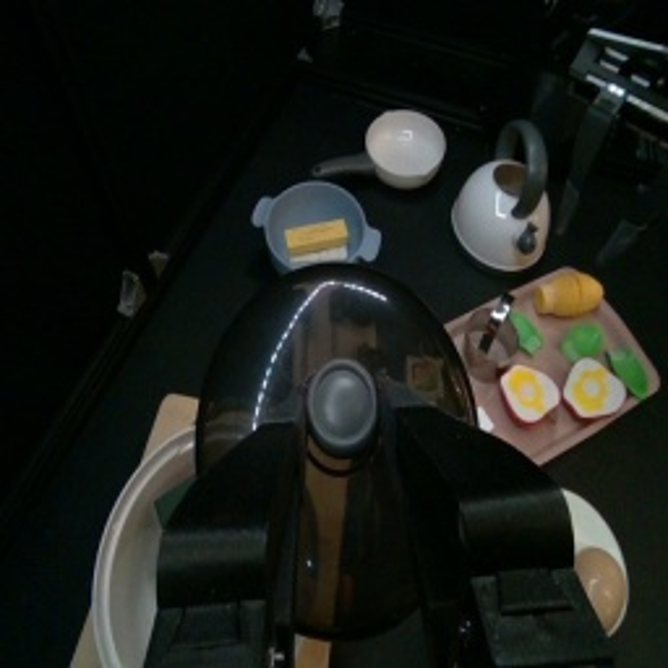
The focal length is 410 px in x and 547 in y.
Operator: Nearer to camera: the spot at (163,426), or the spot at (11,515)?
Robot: Of the spot at (163,426) and the spot at (11,515), nearest the camera position is the spot at (163,426).
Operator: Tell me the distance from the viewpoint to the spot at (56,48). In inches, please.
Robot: Measured from the camera, the spot at (56,48) is 12.4 in away.
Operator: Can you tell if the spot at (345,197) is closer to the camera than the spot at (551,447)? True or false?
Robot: false
